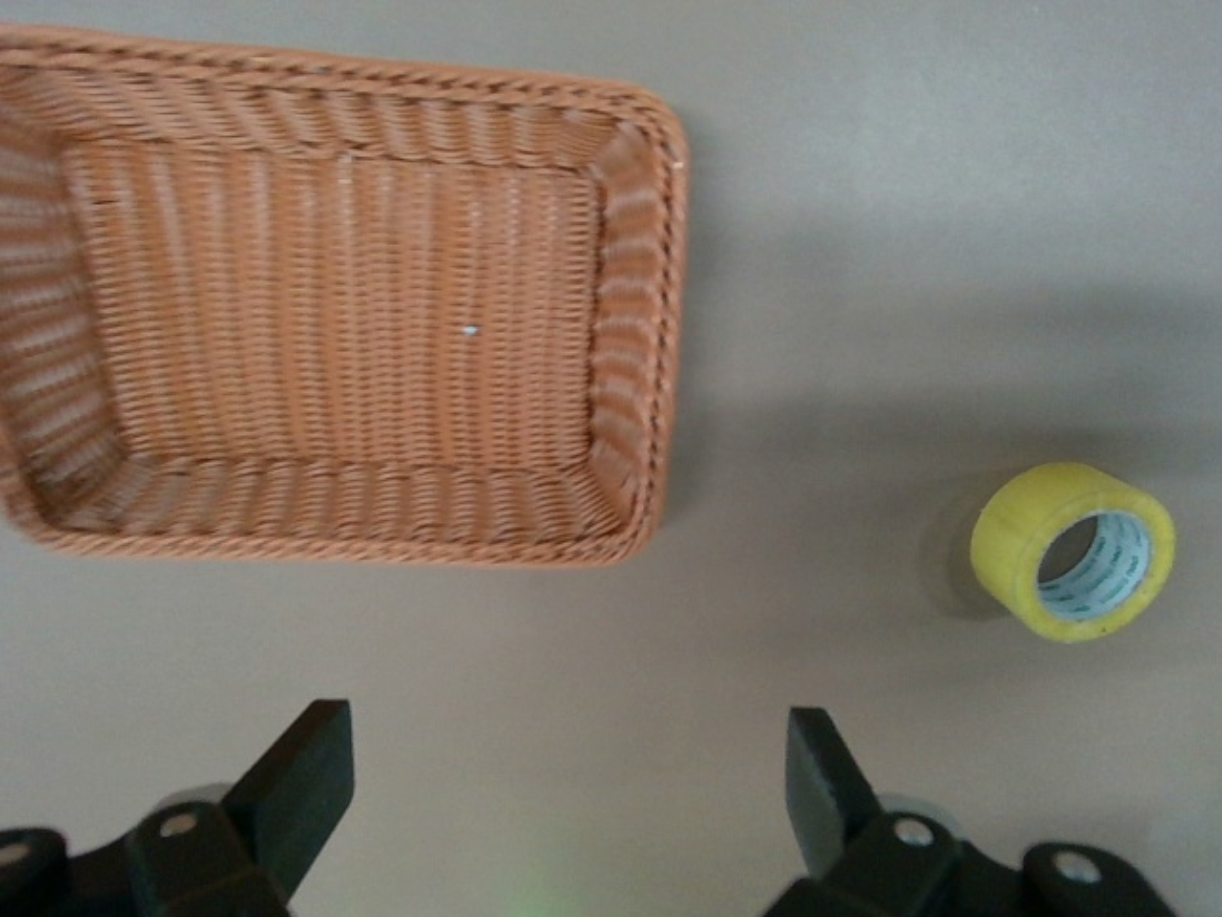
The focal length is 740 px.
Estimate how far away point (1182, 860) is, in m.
0.641
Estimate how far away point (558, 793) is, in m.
0.547
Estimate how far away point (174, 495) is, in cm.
41.4
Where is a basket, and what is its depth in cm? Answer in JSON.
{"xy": [650, 342], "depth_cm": 38.0}
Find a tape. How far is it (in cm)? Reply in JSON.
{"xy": [1074, 551], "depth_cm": 52.3}
